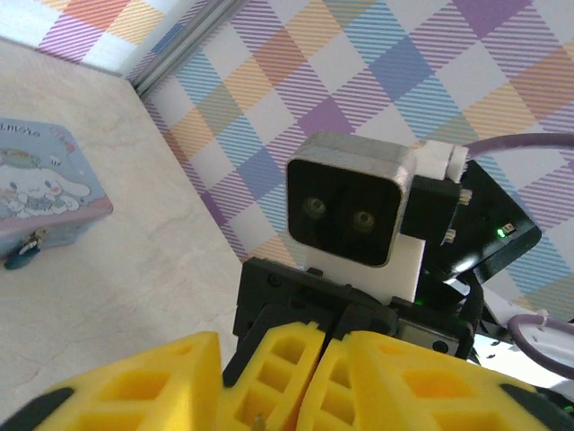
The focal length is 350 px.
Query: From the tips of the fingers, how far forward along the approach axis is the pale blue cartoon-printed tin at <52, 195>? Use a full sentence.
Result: Along the tool axis, the pale blue cartoon-printed tin at <52, 195> sits beyond the tool tip by 27 centimeters.
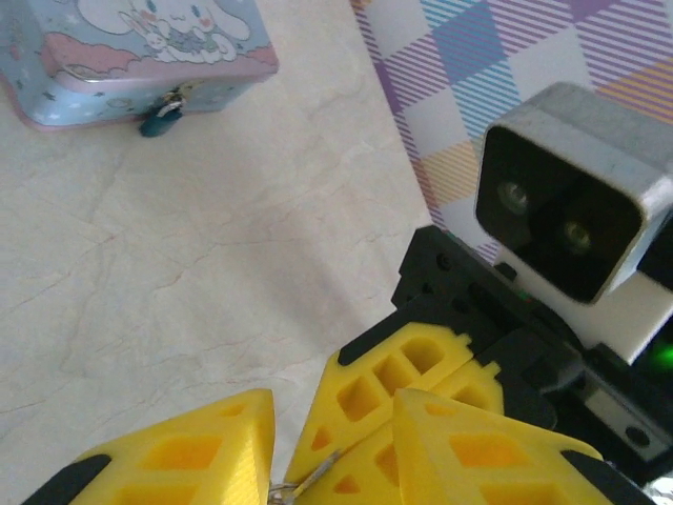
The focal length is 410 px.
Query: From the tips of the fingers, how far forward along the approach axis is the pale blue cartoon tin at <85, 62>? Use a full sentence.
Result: Along the tool axis, the pale blue cartoon tin at <85, 62> sits beyond the tool tip by 17 centimeters.
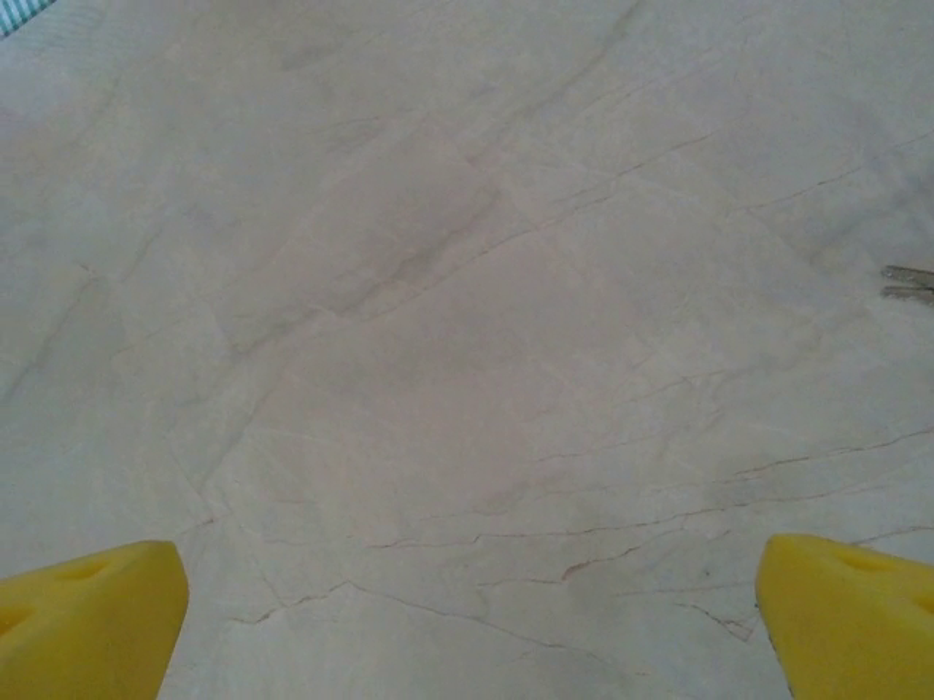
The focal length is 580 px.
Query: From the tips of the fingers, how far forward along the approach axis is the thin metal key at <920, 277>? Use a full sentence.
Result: Along the tool axis, the thin metal key at <920, 277> sits beyond the tool tip by 10 centimeters.
